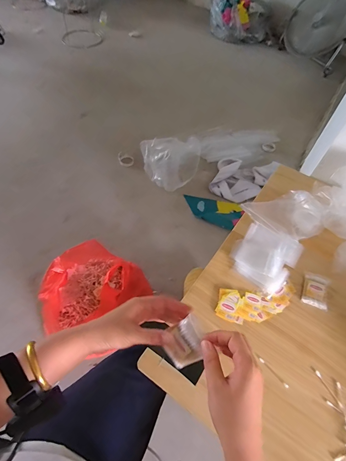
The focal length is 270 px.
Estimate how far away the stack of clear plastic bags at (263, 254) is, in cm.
70.7
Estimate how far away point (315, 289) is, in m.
0.663
